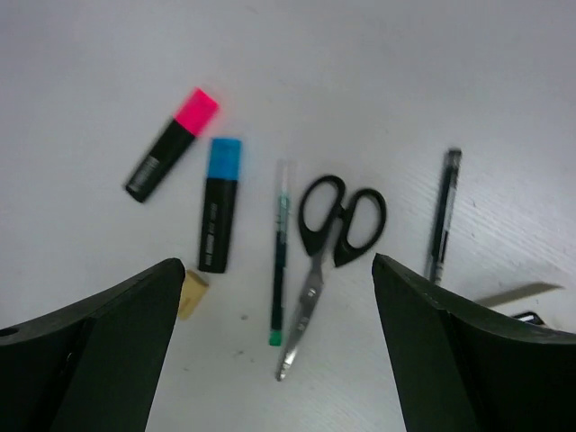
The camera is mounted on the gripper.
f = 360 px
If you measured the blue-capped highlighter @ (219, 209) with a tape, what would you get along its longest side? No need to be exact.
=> 0.10 m.
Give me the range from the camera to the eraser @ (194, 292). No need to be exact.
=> 0.27 m.
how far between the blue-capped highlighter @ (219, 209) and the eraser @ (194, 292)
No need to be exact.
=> 0.07 m.
